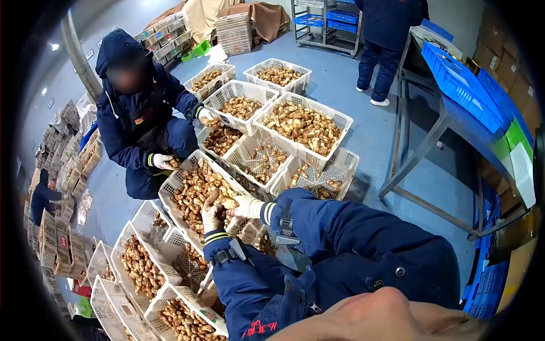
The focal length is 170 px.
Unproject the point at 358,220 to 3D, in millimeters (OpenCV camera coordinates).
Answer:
(151, 102, 307)

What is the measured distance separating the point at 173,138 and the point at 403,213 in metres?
1.494

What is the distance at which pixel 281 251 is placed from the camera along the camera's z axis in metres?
0.914

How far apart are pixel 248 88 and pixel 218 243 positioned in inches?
46.81

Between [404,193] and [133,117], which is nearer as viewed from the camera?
[133,117]

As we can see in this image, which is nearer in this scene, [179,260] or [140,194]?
[140,194]

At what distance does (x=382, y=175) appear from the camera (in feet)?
3.565

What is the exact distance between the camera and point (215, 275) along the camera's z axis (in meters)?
0.376

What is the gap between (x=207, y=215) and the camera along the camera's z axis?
0.469 meters

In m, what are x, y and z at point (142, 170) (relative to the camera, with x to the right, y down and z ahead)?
(-0.731, 0.012, 0.698)

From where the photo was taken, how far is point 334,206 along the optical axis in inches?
15.58

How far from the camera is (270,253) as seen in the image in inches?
35.62

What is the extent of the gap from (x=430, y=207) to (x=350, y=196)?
681 mm

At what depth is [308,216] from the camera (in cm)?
40.6

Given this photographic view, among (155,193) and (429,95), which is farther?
(429,95)

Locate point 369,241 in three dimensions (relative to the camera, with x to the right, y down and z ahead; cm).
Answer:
(14.0, 11.6, 23.5)

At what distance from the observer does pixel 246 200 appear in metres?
0.530

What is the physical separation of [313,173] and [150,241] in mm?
1130

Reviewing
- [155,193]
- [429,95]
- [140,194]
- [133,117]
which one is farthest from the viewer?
[429,95]

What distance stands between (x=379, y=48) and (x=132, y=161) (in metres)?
1.975

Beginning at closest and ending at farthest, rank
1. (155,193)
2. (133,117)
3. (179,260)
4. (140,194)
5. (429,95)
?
(133,117), (140,194), (155,193), (179,260), (429,95)

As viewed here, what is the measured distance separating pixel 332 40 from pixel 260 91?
2.015 metres

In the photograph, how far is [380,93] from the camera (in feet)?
4.374
